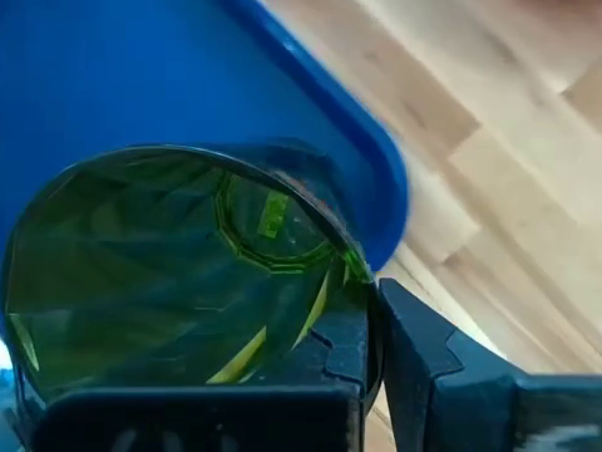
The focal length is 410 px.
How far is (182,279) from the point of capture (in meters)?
0.139

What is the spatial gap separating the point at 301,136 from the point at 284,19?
87 mm

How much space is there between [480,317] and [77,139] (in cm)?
36.0

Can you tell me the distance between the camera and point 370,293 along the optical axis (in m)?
0.094

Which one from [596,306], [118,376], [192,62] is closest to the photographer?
[118,376]

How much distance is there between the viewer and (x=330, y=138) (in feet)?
0.950

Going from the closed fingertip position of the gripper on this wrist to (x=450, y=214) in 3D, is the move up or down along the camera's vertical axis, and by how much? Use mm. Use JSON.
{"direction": "up", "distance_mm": 27}

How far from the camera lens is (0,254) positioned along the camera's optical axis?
41.1 cm

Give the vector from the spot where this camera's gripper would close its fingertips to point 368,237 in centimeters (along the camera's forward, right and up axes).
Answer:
(17.0, 2.7, 1.1)

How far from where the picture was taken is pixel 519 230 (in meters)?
0.249

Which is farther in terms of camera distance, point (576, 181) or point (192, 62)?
point (192, 62)

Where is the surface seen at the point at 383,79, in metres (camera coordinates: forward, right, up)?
(0.275, 0.057, 0.100)

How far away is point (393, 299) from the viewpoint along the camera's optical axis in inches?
3.53

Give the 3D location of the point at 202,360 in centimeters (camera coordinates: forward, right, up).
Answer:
(13.0, -3.1, -4.2)

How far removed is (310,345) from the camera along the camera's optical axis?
0.227 ft

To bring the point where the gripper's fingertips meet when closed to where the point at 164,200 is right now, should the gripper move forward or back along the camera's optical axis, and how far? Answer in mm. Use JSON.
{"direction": "forward", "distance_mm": 27}

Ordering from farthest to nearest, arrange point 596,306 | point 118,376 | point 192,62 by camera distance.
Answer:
1. point 192,62
2. point 596,306
3. point 118,376

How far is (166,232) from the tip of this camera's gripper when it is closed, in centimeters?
7.2

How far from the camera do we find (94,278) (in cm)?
12.9

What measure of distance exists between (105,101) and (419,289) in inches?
11.82

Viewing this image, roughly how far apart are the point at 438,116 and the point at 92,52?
0.296 metres

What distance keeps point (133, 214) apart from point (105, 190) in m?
0.011

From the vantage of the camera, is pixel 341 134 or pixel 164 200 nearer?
pixel 164 200

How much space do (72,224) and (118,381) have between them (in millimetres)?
48

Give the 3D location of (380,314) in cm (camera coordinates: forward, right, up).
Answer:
(8.8, 1.8, -1.9)

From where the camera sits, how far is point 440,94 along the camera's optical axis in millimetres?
262
